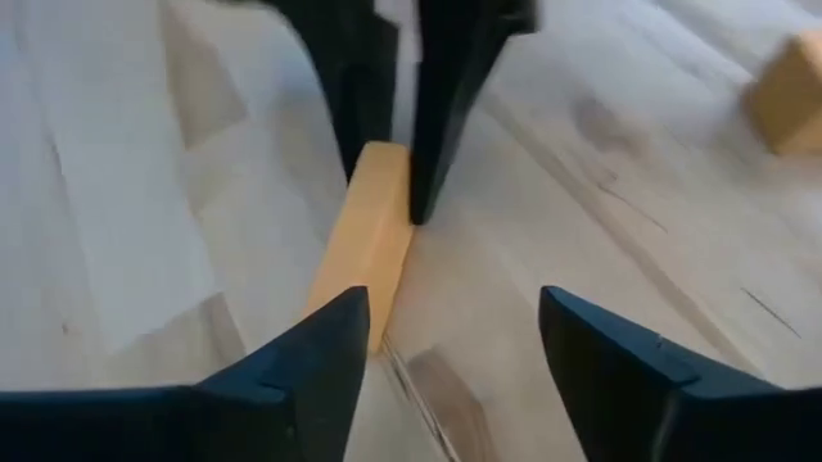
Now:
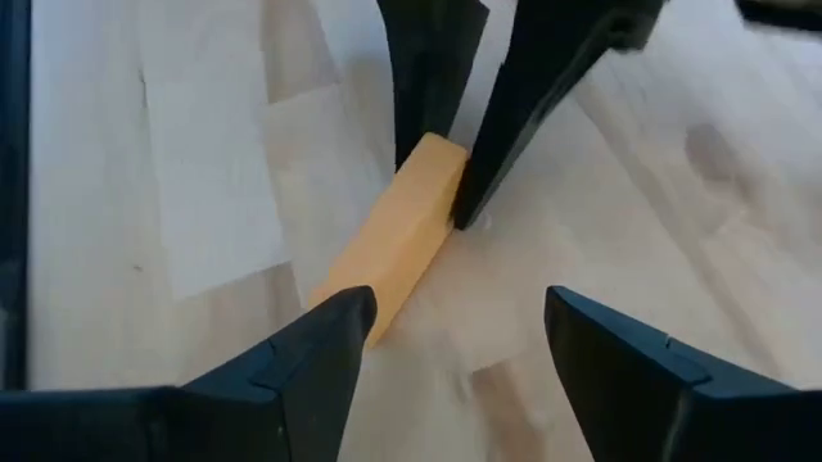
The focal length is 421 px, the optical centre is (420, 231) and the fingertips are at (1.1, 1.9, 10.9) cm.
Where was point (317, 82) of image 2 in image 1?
[234, 118]
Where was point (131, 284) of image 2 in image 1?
[59, 344]
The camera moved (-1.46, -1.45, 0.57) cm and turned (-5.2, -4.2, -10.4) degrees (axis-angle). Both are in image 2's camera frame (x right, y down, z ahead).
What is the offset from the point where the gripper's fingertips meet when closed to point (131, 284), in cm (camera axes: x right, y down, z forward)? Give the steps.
In image 1: (59, 344)
Lens distortion: small
Without the rotation = (59, 344) rotated by (5.2, 4.2, 10.4) degrees = (104, 240)
Disparity in y = 240 − 284 = -44 px
Pixels from centre = 240 − 231 = 9 px
Depth = (focal length × move down − pixels from centre × move ahead) ÷ disparity = (421 × (-1.45) − 9 × 0.57) ÷ (-44) = (-610.45 − 5.13) ÷ (-44) = -615.58 ÷ (-44) = 14.0 cm
Right of the camera = (x − centre x) × depth ÷ focal length = (131 − 420) × 14.0 ÷ 421 = -9.6 cm
Down from the camera = (y − centre y) × depth ÷ focal length = (284 − 231) × 14.0 ÷ 421 = 1.8 cm
From the fingertips = (right, down, depth) − fingertips = (-9.6, 1.8, 14.0) − (1.1, 1.9, 10.9) = (-10.7, -0.1, 3.1) cm
If I closed now, would that point be between the fingertips? no
